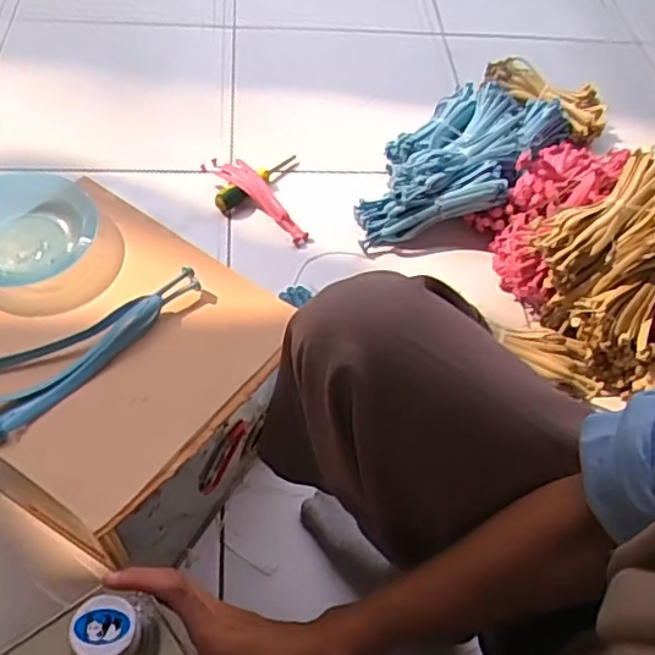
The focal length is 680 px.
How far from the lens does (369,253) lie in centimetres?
92.8

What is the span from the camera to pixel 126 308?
54.7 cm

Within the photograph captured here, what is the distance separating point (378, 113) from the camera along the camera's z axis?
113.5cm

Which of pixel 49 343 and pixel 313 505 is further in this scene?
pixel 313 505

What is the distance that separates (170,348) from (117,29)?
2.868 ft

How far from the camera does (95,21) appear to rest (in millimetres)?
1197

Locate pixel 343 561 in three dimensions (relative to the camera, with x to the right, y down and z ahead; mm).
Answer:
(17, 237, 688)

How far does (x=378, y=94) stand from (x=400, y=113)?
0.832 feet

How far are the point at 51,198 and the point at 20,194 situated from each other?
26mm

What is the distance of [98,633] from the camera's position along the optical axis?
394 millimetres

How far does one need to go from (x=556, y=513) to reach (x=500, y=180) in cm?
59.8

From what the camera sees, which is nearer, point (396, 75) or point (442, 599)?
point (442, 599)

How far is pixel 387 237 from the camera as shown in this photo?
3.030ft

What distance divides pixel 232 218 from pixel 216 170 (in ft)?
0.295

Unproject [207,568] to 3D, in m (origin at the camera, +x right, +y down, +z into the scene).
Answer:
(-0.120, 0.241, 0.681)

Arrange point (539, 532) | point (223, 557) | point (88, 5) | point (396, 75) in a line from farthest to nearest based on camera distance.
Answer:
point (396, 75) > point (88, 5) > point (223, 557) > point (539, 532)

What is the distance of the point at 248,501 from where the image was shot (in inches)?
28.67

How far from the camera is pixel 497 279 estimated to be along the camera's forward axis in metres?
0.914

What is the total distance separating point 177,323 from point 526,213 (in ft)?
1.742

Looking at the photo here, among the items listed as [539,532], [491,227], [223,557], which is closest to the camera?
[539,532]

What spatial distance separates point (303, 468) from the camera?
0.576 m

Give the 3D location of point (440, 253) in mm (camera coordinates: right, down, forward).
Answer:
(156, -102, 937)

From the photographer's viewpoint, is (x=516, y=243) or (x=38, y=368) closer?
(x=38, y=368)
